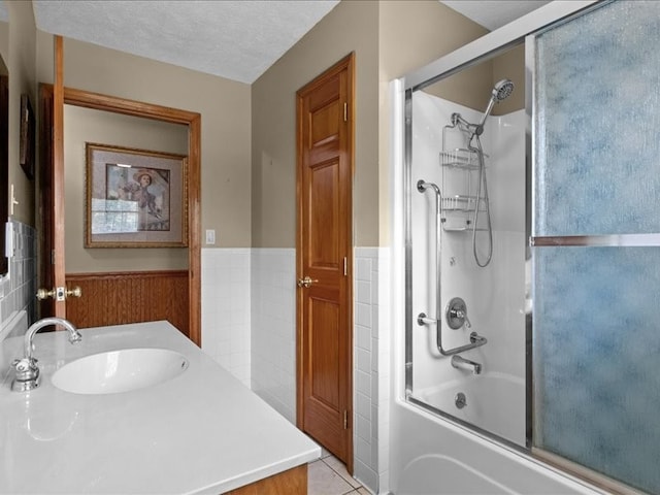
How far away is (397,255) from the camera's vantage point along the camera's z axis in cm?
198

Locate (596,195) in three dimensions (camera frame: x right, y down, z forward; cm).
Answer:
(89, -17, 135)

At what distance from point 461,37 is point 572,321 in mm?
1713

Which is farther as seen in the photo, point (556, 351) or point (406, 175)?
point (406, 175)

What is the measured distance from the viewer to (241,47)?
2646mm

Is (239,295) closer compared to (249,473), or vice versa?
(249,473)

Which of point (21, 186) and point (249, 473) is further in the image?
point (21, 186)

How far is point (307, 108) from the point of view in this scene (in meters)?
2.48

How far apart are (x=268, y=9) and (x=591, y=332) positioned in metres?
2.19

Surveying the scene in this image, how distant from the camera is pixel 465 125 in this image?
2318 millimetres

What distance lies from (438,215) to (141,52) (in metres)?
2.23

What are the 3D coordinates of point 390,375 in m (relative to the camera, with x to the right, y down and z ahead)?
(0.29, 0.63, 1.98)

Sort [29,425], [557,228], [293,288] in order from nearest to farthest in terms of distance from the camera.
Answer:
[29,425]
[557,228]
[293,288]

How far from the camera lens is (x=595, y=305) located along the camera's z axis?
142 centimetres

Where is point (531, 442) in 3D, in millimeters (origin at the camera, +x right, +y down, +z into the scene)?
(707, 685, 1420)

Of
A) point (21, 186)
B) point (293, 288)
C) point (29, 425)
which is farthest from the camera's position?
point (293, 288)

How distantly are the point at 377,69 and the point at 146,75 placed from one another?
1.75m

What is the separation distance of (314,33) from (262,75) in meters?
0.75

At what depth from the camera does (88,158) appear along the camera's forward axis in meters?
3.32

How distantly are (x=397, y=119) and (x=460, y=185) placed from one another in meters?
0.59

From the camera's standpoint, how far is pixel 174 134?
3736 mm

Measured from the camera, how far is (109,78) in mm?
2668

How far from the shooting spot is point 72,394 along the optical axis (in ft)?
3.21
